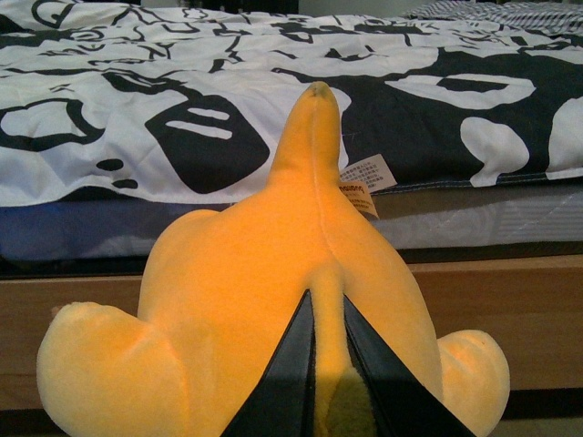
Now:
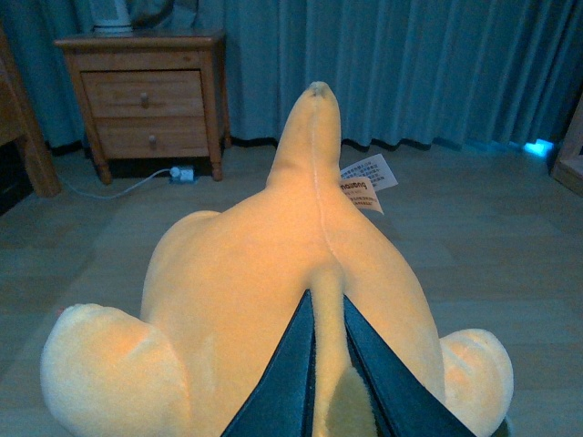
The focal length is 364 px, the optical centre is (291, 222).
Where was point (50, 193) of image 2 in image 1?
hidden
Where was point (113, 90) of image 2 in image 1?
hidden
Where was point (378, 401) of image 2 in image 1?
on the gripper
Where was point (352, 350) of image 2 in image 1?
on the gripper
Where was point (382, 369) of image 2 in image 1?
on the gripper
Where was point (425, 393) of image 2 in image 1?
on the gripper
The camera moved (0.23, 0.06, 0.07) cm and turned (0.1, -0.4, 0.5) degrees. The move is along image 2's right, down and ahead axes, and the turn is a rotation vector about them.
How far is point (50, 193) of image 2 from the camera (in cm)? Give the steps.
Same point in image 1: hidden, so can't triangulate
Depth: about 131.3 cm
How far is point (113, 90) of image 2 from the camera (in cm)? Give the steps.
Same point in image 1: hidden, so can't triangulate
Depth: about 120.3 cm
